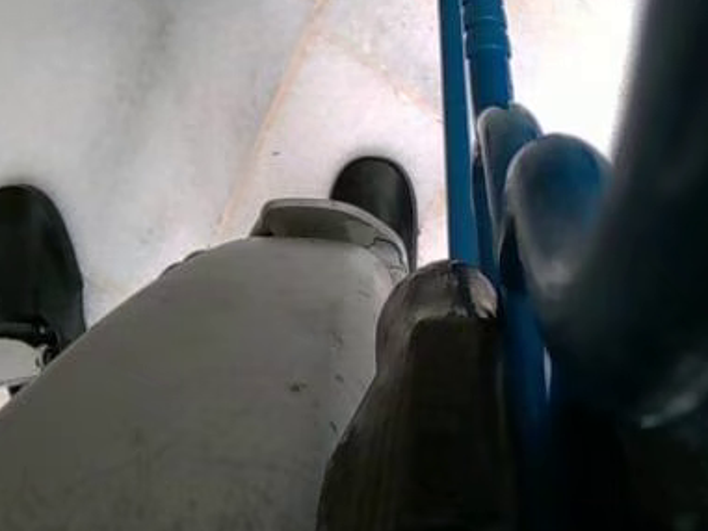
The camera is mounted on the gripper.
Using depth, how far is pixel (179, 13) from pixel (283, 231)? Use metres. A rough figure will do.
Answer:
0.35 m
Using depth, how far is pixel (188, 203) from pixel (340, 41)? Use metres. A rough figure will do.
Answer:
0.18 m
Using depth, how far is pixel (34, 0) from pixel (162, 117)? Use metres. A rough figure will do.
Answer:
0.14 m
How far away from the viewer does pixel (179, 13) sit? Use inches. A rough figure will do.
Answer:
23 in
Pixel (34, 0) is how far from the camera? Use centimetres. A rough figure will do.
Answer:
60 cm
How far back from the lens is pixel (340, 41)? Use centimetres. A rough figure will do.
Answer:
59 cm
